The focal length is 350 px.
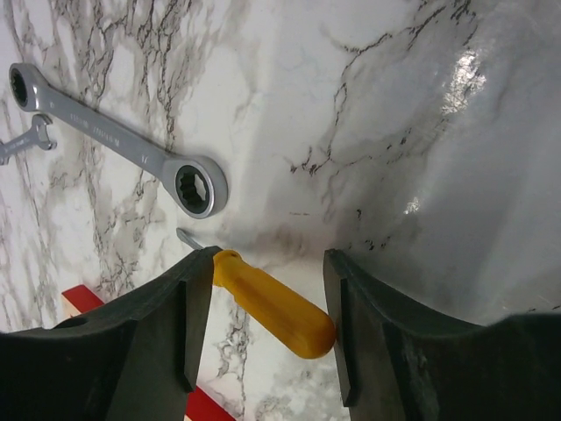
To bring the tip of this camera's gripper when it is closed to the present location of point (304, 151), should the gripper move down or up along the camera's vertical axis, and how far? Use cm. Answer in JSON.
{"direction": "up", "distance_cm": 4.6}

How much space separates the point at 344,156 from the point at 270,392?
153 millimetres

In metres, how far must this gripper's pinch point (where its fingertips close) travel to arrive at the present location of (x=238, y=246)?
0.042

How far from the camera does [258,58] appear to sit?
0.147 metres

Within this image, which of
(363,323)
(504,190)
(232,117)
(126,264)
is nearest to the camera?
(363,323)

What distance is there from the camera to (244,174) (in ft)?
0.558

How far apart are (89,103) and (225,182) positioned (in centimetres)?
13.0

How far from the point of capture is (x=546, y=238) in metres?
0.106

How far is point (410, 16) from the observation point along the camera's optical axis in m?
0.110

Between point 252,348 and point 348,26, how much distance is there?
0.175 metres

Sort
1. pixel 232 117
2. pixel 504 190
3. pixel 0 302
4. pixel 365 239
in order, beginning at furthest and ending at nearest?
pixel 0 302
pixel 232 117
pixel 365 239
pixel 504 190

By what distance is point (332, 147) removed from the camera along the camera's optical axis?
139mm

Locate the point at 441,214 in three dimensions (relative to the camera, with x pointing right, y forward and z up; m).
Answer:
(0.056, 0.122, -0.001)

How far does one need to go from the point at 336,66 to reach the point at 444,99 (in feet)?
0.135

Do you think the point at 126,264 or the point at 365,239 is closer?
the point at 365,239

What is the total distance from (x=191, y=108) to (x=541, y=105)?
14.8cm

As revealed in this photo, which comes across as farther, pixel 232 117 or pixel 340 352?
pixel 232 117

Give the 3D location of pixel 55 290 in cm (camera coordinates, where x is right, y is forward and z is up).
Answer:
(-25.5, 38.2, -8.8)

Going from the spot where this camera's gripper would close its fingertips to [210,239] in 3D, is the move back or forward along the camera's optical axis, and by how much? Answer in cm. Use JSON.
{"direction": "forward", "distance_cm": 5.0}

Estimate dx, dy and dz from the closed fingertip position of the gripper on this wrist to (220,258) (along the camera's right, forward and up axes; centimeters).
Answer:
(-2.3, 0.9, -0.1)

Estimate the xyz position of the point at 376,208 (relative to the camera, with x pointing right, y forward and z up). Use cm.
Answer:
(3.7, 13.6, 0.2)

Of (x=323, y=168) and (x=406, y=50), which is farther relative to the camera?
(x=323, y=168)

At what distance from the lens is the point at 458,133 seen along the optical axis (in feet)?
0.366

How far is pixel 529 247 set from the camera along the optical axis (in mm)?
109

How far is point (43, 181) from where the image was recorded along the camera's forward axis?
31.8 centimetres

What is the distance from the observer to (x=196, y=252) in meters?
0.136

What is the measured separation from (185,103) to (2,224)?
404mm
